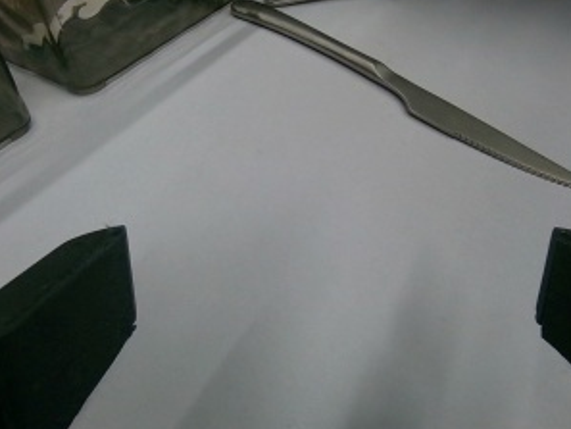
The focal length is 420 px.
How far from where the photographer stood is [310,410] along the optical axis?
12.2 centimetres

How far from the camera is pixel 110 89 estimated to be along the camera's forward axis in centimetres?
21.0

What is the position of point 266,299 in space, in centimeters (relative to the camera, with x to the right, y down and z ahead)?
(-0.6, 2.9, 14.4)

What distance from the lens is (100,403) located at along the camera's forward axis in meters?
0.119

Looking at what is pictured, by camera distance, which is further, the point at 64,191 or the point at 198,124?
the point at 198,124

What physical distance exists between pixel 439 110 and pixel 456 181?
4.8cm

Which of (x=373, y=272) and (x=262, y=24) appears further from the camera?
(x=262, y=24)

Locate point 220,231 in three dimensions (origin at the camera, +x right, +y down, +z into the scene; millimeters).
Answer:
(-25, 7, 160)

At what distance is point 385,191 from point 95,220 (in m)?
0.117

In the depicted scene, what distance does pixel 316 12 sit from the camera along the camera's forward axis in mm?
281

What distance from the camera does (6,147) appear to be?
18.0cm

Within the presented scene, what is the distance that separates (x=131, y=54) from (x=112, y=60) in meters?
0.012

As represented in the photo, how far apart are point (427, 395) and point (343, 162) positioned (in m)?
0.102

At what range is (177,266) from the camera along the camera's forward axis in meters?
0.149

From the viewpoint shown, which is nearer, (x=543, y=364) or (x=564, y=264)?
(x=564, y=264)

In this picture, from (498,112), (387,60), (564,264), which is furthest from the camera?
(387,60)

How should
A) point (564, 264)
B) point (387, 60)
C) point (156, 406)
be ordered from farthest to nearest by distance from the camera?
point (387, 60) → point (156, 406) → point (564, 264)

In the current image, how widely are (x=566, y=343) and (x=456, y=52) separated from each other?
22.7cm

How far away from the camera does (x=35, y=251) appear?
0.149 metres

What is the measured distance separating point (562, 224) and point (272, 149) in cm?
13.0

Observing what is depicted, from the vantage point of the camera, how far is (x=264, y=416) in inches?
4.74

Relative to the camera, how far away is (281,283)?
0.485 feet

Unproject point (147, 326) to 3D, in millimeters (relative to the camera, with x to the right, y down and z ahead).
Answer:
(-44, 36, 135)
